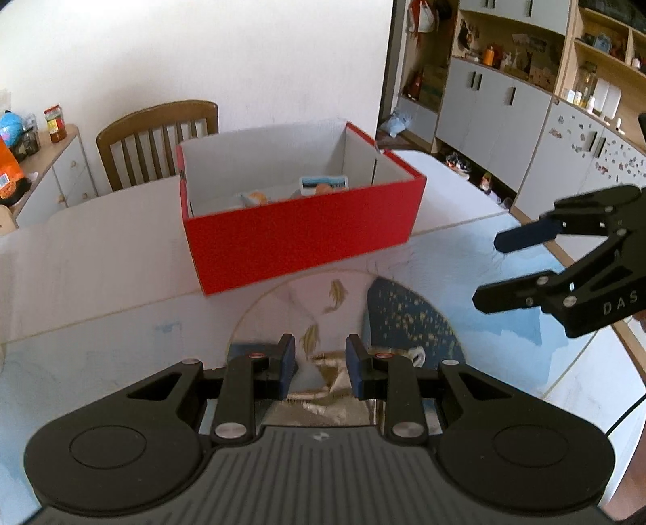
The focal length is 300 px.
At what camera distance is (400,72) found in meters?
2.530

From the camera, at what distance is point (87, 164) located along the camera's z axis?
0.884 m

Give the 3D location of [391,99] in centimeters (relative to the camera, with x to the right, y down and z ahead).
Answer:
(75.7, -177.8, 276.5)

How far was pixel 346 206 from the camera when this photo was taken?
32.1cm

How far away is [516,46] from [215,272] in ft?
9.065

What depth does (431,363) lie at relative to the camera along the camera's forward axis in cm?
28.8

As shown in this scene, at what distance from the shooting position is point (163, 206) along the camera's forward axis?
45.4 cm

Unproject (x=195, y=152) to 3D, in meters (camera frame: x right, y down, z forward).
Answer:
(-0.185, -0.174, 0.403)

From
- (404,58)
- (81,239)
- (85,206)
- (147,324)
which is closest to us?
(147,324)

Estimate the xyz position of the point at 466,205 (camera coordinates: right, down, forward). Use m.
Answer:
(0.281, -0.120, 0.519)

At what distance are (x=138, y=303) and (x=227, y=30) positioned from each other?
39.82 inches

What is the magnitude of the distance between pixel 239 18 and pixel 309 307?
3.495 feet

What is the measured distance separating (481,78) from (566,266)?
153.0 centimetres

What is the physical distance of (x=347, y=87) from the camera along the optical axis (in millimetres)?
1133

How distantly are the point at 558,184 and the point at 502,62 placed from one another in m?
1.144

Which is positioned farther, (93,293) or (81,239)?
(81,239)

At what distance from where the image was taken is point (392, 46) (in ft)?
7.816

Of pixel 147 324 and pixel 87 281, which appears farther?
pixel 87 281

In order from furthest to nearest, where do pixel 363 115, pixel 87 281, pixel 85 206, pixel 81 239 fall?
pixel 363 115, pixel 85 206, pixel 81 239, pixel 87 281

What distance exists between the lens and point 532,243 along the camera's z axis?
19.7 centimetres

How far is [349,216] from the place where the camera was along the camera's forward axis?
333mm

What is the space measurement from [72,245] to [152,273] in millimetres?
202

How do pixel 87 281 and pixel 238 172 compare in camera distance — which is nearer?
pixel 87 281
